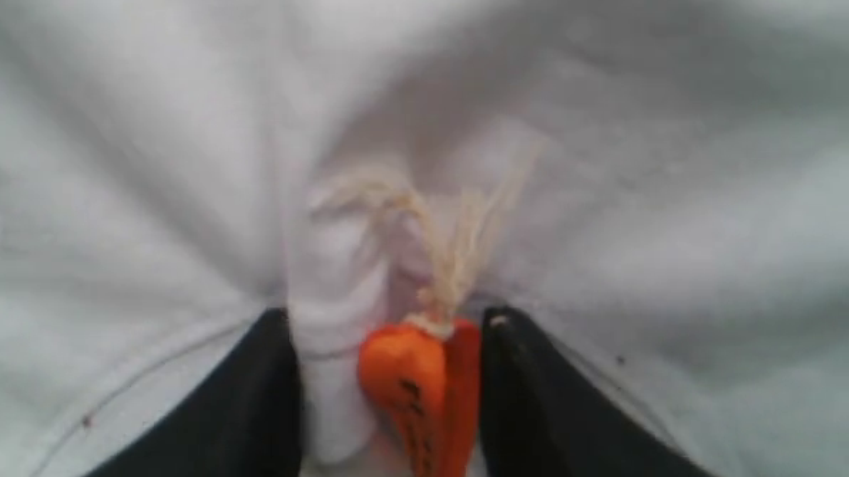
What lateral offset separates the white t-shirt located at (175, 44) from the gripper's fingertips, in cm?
Probably 3.4cm to the left.
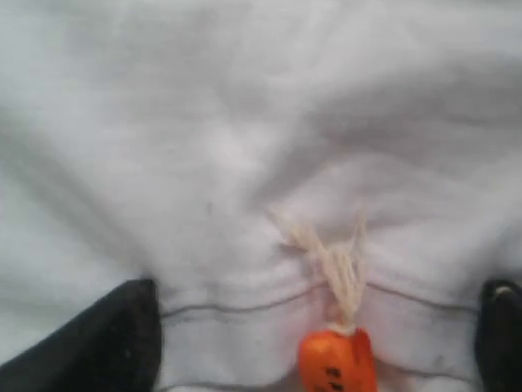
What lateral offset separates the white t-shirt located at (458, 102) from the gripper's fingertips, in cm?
Probably 2.9cm to the right.
